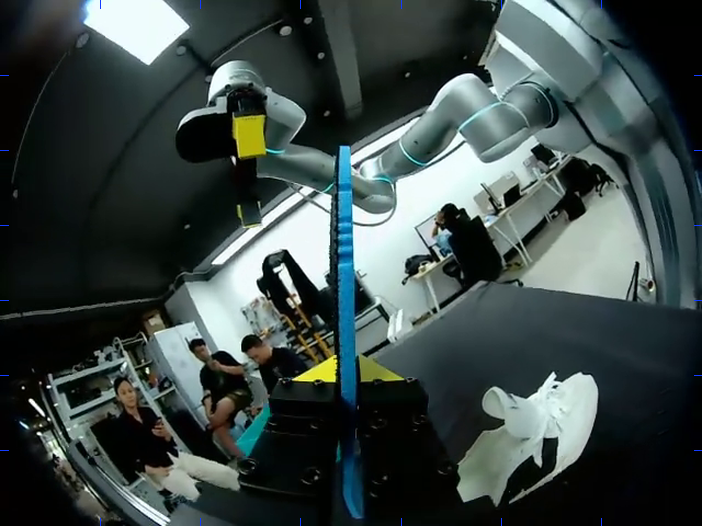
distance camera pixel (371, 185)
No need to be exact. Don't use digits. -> sixty-three centimetres
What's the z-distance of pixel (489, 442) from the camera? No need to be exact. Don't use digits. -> seventeen centimetres
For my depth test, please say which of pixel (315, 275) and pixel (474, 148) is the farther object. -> pixel (315, 275)
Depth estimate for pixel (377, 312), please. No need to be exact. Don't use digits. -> three hundred thirty centimetres
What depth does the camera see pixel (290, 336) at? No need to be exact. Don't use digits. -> three hundred two centimetres
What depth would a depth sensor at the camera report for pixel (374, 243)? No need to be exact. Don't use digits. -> three hundred twenty-eight centimetres
